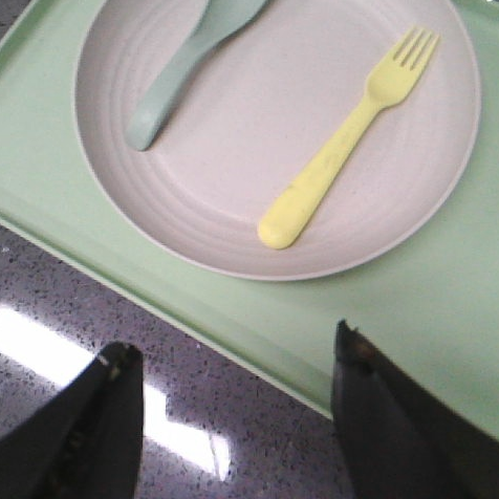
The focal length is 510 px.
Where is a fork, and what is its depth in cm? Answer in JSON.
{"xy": [392, 79], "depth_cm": 30.6}
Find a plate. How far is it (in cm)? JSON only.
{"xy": [260, 106], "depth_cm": 31.4}
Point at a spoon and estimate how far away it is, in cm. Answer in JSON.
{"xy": [226, 14], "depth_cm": 32.6}
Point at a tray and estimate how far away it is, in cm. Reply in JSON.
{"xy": [462, 305], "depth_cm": 28.2}
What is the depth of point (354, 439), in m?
0.100
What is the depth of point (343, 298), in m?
0.285
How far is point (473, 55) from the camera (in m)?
0.285
